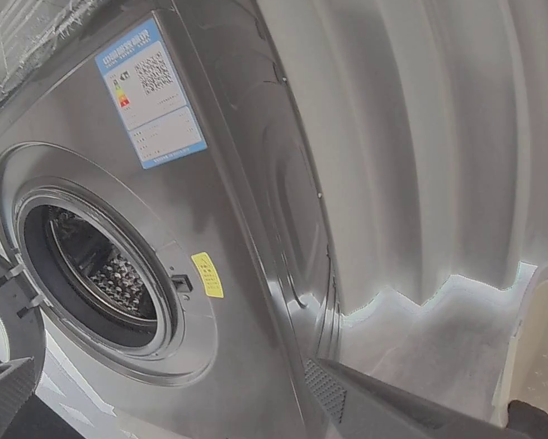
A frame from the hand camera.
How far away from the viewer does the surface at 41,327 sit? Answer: ~43 cm.
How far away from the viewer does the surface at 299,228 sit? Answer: ~41 cm.
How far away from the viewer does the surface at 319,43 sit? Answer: ~55 cm.
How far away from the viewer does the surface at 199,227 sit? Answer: ~26 cm.
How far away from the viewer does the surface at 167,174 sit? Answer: ~24 cm.
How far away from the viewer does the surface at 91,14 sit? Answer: ~17 cm.
